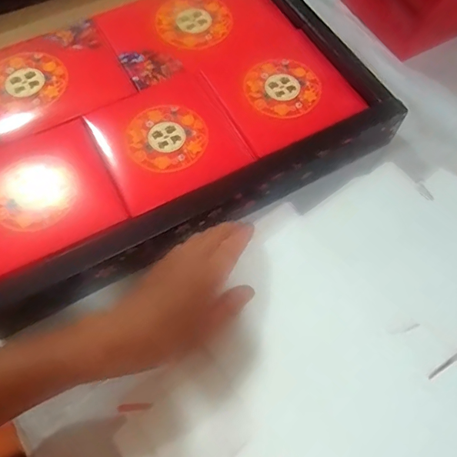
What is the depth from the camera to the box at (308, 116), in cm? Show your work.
Edge pixels: (243, 43), (304, 138)
Actual size across the line of sight ~ 12.0 cm
Apparent size = sqrt((304 - 243)**2 + (138 - 43)**2) = 113 px
Focal length ~ 440 px
Distance = focal length * actual size / apparent size = 440 * 12.0 / 113 = 46.7 cm
